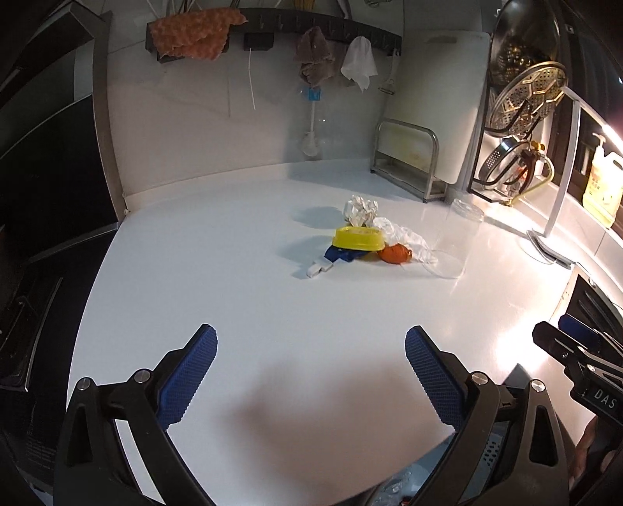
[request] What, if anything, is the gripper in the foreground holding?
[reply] Nothing
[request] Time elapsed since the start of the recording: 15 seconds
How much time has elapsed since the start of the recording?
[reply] 15 seconds
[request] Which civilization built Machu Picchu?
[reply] Machu Picchu was built by the Inca civilization.
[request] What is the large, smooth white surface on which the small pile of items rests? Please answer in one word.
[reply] Counter
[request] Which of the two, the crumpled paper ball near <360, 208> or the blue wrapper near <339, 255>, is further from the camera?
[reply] crumpled paper ball
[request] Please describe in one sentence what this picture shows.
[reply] A small pile of crumpled and colorful items lies on a white kitchen counter, with utensils and cloths hanging on the wall behind it and black gripper jaws in the foreground.
